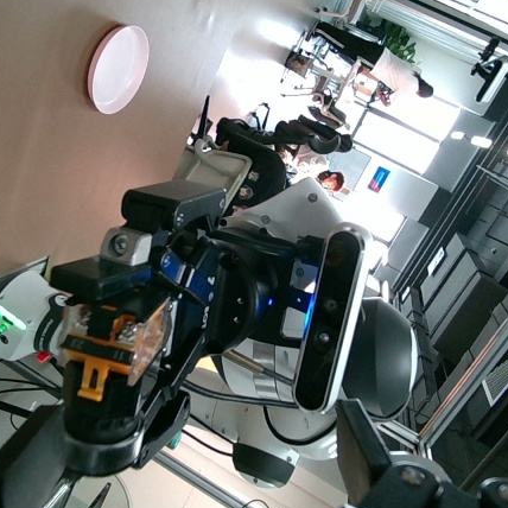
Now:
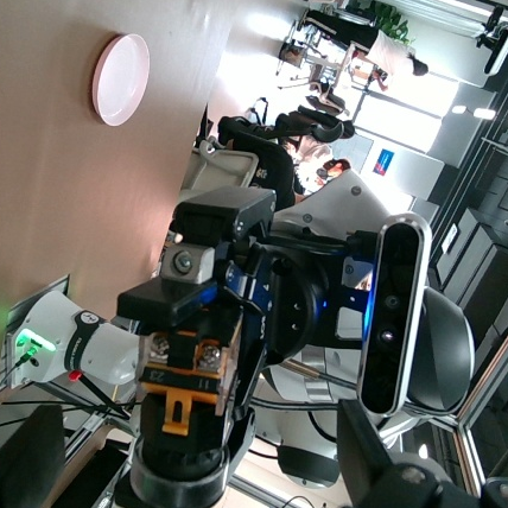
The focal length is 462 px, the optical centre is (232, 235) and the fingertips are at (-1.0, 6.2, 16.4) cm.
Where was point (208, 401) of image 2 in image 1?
[123, 372]
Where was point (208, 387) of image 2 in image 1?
[122, 358]
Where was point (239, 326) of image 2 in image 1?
[165, 309]
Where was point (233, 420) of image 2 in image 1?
[161, 400]
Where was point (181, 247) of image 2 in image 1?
[121, 230]
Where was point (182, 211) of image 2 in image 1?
[128, 198]
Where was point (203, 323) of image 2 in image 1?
[132, 302]
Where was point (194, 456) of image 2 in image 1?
[107, 422]
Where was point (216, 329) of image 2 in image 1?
[144, 308]
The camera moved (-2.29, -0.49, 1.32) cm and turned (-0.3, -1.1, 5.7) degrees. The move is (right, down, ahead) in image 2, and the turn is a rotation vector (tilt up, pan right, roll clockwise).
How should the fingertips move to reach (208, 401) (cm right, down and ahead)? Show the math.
In image 1: (123, 372)
Lens distortion: small
With the camera's turn undone = (123, 372) rotated by (0.3, 1.1, -5.7) degrees = (146, 378)
Disparity in x = 146 - 208 = -62 px
Pixels from centre = 146 - 232 = -86 px
Depth = (focal length * move right - pixels from centre * move ahead) / disparity = (462 * (-2.29) - (-86) * 1.32) / (-62) = (-1057.98 - (-113.52)) / (-62) = -944.46 / (-62) = 15.2 cm
Right of the camera = (x - centre x) * depth / focal length = (208 - 232) * 15.2 / 462 = -0.8 cm
Down from the camera = (y - centre y) * depth / focal length = (401 - 235) * 15.2 / 462 = 5.5 cm
Offset = (right, down, depth) - fingertips = (-0.8, 5.5, 15.2) - (-1.0, 6.2, 16.4) = (0.2, -0.7, -1.2) cm
Between the fingers? yes
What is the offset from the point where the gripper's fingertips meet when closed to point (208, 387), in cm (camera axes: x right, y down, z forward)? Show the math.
In image 1: (122, 358)
Lens distortion: small
With the camera's turn undone = (122, 358) rotated by (0.3, 1.1, -5.7) degrees = (144, 365)
Disparity in x = 144 - 208 = -64 px
Pixels from centre = 144 - 232 = -88 px
Depth = (focal length * move right - pixels from centre * move ahead) / disparity = (462 * (-2.29) - (-88) * 1.32) / (-64) = (-1057.98 - (-116.16)) / (-64) = -941.82 / (-64) = 14.7 cm
Right of the camera = (x - centre x) * depth / focal length = (208 - 232) * 14.7 / 462 = -0.8 cm
Down from the camera = (y - centre y) * depth / focal length = (387 - 235) * 14.7 / 462 = 4.8 cm
Offset = (right, down, depth) - fingertips = (-0.8, 4.8, 14.7) - (-1.0, 6.2, 16.4) = (0.2, -1.4, -1.7) cm
Between the fingers? maybe
